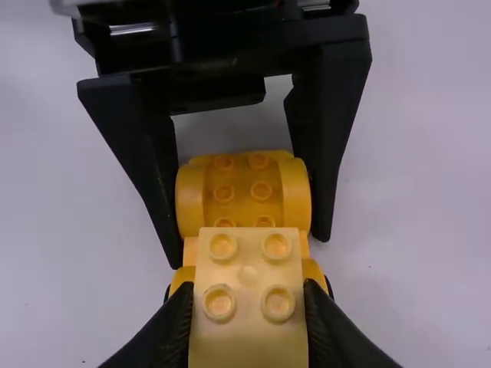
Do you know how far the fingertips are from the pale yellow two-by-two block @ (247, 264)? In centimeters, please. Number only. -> 1.2
